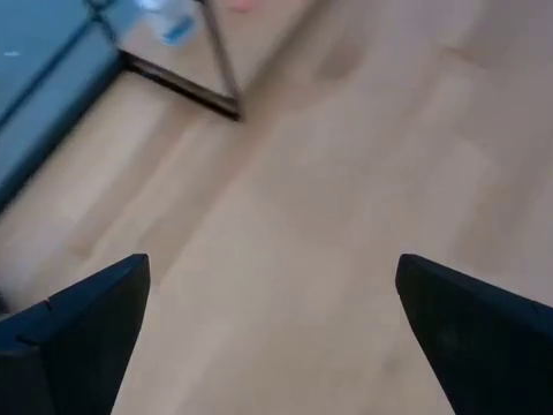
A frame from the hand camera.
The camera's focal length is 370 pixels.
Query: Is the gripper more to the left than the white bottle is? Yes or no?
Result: no
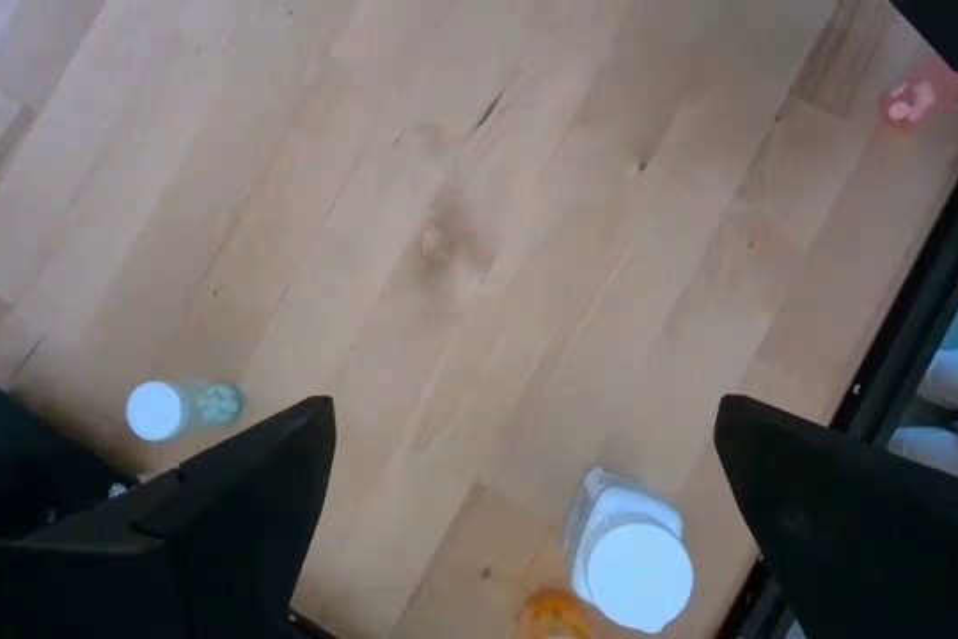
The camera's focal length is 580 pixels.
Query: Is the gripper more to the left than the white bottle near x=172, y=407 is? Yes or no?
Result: no
